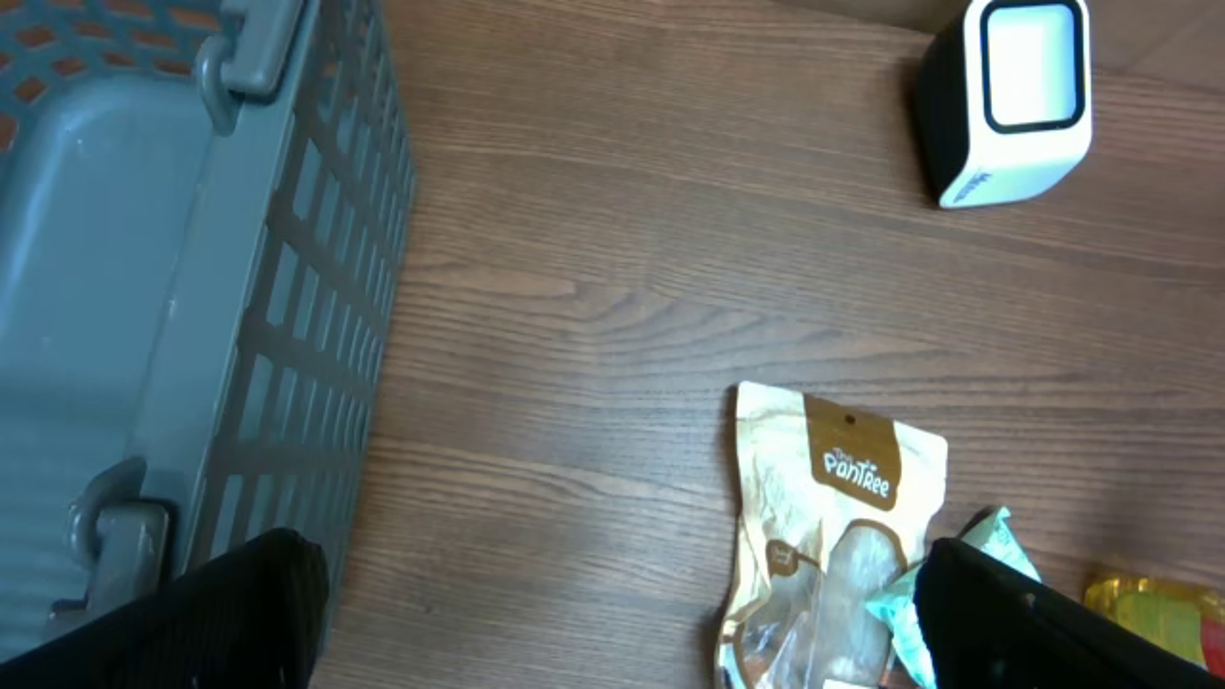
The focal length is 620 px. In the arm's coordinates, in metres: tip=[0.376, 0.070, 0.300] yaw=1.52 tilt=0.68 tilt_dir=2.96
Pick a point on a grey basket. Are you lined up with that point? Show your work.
Grey basket: at (226, 381)
Spot straight below the gripper: (563, 505)
Error right in the picture ≈ -0.088 m
Error up in the picture ≈ 0.036 m
Picture right, in the arm's axes = (cos(yaw), sin(yaw)) = (cos(1.52), sin(1.52)) = (0.051, 0.999)
Picture up, in the arm's axes = (-sin(yaw), cos(yaw)) = (-0.999, 0.051)
Move = error right * picture right + error up * picture up = -0.088 * (0.051, 0.999) + 0.036 * (-0.999, 0.051) = (-0.040, -0.086) m
New position = tip + move = (0.376, 0.070) + (-0.040, -0.086) = (0.336, -0.016) m
Length of the move = sqrt((-0.040)^2 + (-0.086)^2) = 0.095 m
Lined up (within 0.02 m)? 0.095 >= 0.02, so no
